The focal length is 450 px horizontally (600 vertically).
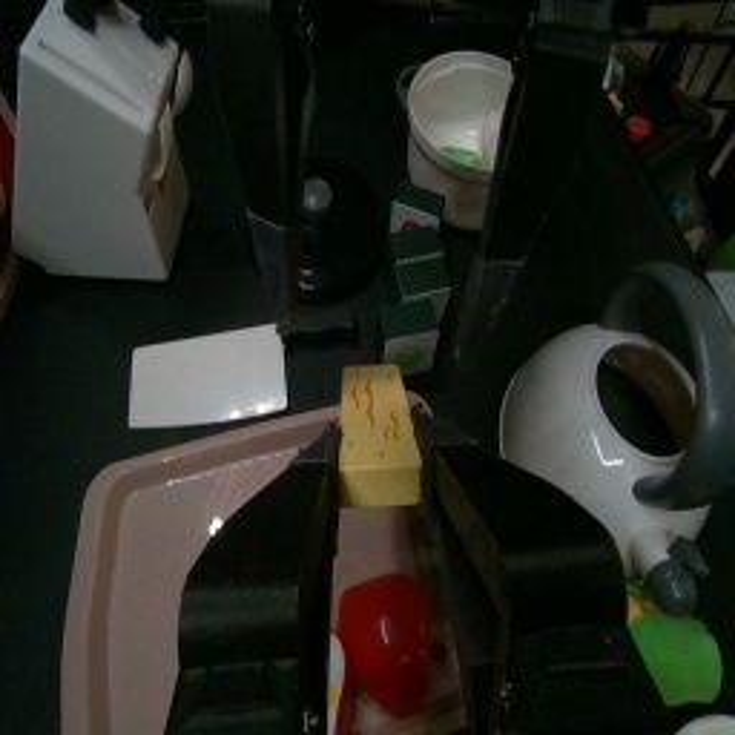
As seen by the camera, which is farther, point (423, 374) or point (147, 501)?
point (423, 374)

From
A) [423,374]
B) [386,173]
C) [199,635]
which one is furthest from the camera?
[386,173]

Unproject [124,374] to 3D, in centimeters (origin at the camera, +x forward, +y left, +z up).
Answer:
(31.6, 17.2, -0.2)

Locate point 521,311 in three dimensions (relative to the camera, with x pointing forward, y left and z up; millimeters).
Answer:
(362, -123, 35)

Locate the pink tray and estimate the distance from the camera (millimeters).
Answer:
(179, 526), 274 millimeters

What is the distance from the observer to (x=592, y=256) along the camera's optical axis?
0.390 m

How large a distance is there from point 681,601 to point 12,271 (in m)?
0.453

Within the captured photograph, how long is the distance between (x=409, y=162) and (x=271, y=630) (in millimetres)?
376

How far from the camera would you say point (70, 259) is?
1.083 ft

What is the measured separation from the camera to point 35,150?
10.80 inches

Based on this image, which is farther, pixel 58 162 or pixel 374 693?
pixel 58 162

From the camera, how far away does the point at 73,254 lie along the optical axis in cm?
32.7

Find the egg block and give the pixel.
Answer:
(383, 437)

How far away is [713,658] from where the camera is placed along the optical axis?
0.763 feet

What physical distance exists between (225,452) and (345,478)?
188mm

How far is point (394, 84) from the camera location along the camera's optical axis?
474mm

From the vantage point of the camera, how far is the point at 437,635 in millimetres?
257

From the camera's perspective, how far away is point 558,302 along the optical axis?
367 mm

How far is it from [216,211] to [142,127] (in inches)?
4.62
